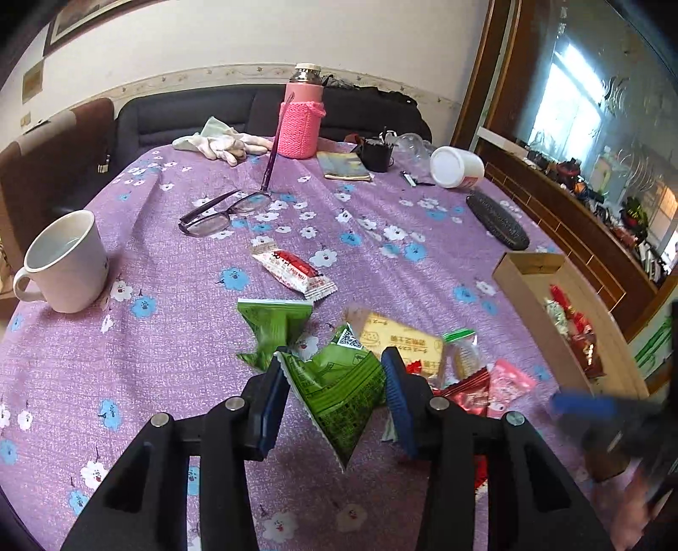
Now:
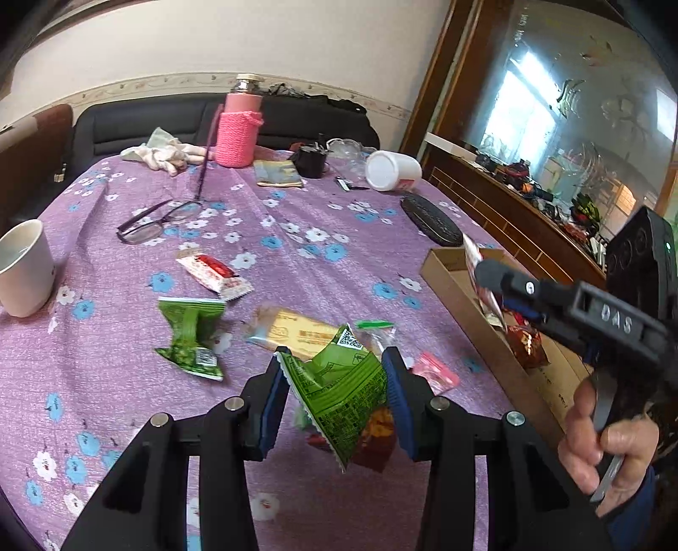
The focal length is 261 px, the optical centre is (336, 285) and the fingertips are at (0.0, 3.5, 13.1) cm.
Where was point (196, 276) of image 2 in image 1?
[275, 273]
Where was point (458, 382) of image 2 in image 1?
[532, 390]
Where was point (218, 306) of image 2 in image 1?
[306, 308]
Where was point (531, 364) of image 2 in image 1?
[591, 375]
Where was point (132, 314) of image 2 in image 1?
[202, 313]
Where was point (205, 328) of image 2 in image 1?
[292, 332]
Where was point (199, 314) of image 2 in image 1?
[287, 317]
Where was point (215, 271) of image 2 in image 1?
[298, 269]
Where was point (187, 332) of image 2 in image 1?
[276, 337]
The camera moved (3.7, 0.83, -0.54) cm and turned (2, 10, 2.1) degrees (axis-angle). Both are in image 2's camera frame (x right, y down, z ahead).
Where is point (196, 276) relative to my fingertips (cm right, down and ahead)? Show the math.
In image 1: (275, 273)
Lens distortion: too large to triangulate
Depth by eye: about 20.9 cm
Right of the camera: about -12.6 cm
Down from the camera: about -0.8 cm
From the fingertips = (right, down, depth) - fingertips = (-12.6, -0.8, 20.9) - (0.0, 3.5, 13.1) = (-12.6, -4.3, 7.8) cm
Would the fingertips close on that exact spot? no
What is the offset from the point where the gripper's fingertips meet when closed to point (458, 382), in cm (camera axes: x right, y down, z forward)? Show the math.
In image 1: (532, 390)
Lens distortion: too large to triangulate
Depth by eye: about 19.0 cm
Right of the camera: about 10.1 cm
Down from the camera: about 8.1 cm
From the fingertips = (right, down, depth) - fingertips = (10.1, 8.1, 19.0) - (0.0, 3.5, 13.1) = (10.1, 4.6, 5.9) cm
Would the fingertips close on that exact spot? no
